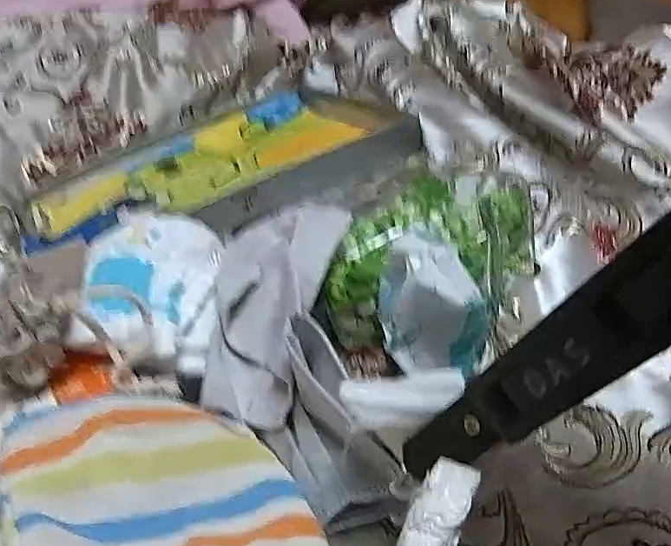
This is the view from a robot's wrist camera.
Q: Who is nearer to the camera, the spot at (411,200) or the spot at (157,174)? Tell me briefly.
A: The spot at (411,200), it seems.
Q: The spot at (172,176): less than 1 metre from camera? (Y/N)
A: Y
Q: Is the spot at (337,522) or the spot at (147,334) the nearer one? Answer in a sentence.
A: That would be the spot at (337,522).
